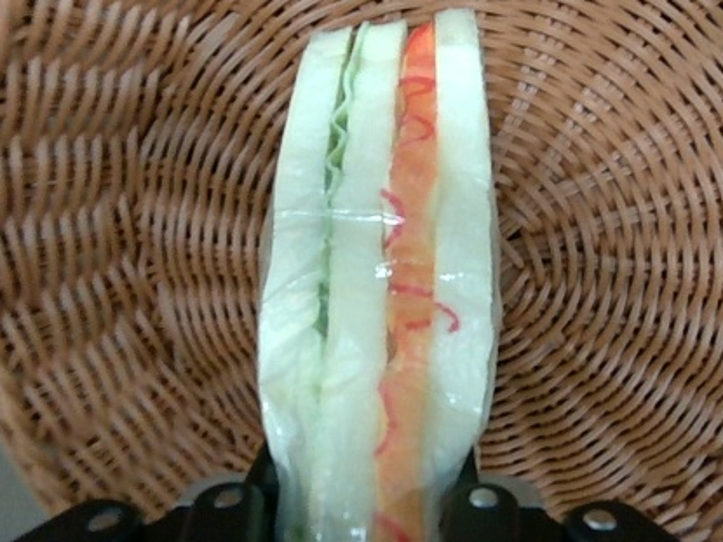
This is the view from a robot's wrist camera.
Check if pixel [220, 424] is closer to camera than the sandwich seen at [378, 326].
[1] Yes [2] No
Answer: [2]
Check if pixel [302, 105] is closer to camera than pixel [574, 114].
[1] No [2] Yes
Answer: [2]
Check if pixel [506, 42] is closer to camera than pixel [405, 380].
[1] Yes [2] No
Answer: [2]
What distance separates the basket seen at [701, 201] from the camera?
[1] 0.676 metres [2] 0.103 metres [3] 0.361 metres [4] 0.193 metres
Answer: [4]
